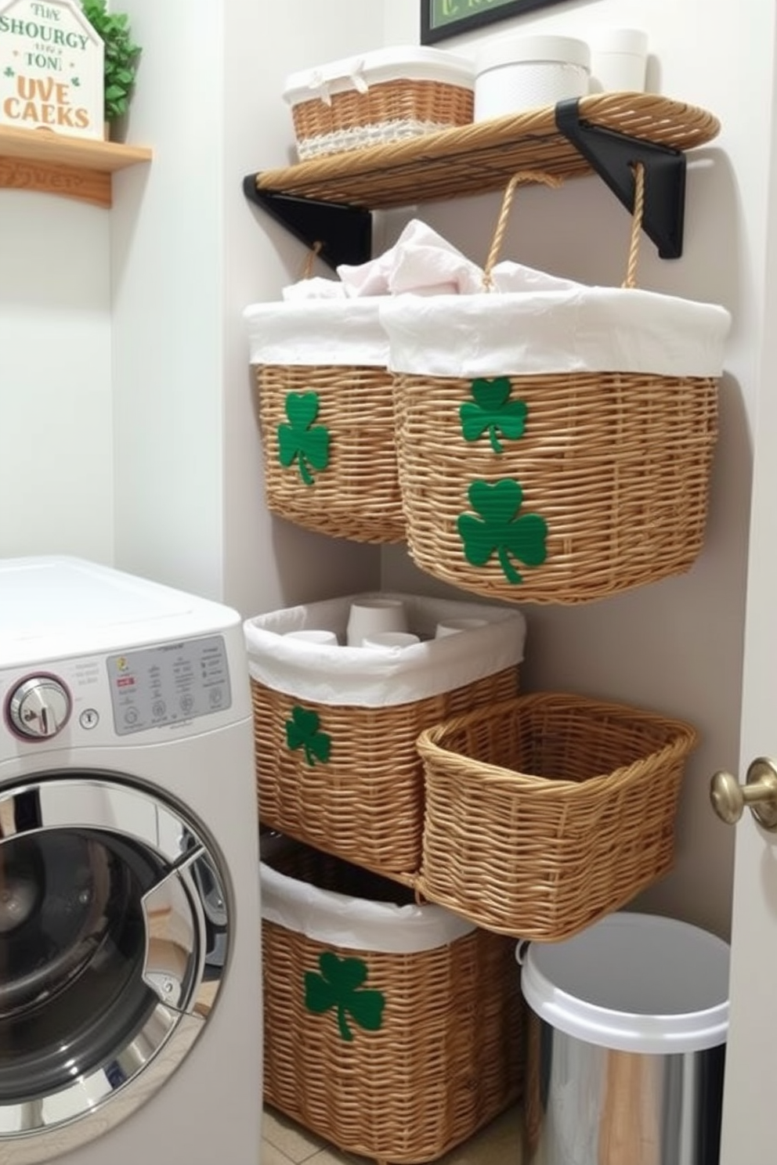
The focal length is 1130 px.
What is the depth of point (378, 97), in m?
1.61
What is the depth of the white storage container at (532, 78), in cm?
148.7
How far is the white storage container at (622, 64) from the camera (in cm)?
154.5
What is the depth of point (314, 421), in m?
1.64
